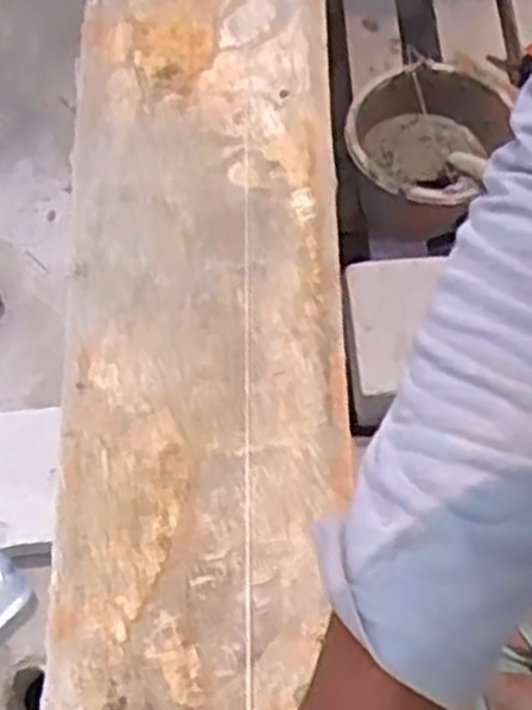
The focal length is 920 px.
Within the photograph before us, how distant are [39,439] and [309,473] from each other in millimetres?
839

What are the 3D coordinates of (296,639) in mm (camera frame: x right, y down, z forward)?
(17, 155, 494)

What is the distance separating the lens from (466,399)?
29.5cm

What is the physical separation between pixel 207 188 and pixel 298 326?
11.9 cm

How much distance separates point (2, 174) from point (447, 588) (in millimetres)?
1416

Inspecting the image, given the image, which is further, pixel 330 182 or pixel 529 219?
pixel 330 182

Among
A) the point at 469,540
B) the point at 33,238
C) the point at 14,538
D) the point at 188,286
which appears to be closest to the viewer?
the point at 469,540

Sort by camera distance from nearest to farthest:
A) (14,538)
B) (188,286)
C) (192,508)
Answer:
(192,508) < (188,286) < (14,538)

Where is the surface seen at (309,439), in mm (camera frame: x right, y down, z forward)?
(25, 50, 539)

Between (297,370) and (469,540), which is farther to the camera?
(297,370)

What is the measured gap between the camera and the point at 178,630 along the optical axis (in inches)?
19.49

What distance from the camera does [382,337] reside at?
1200 millimetres

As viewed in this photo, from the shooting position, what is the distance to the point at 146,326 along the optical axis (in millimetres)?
573

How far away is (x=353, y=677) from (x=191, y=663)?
240 mm

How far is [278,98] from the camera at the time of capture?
64.6cm

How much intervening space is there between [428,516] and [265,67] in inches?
17.54

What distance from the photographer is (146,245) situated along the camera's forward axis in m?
0.597

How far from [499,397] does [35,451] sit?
3.534 feet

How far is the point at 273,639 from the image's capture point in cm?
49.5

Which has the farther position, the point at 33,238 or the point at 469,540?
the point at 33,238

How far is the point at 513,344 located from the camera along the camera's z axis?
11.63 inches

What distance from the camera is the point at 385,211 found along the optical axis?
1.430 meters

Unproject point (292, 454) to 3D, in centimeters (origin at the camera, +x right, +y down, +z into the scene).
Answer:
(1.5, 5.9, 53.6)
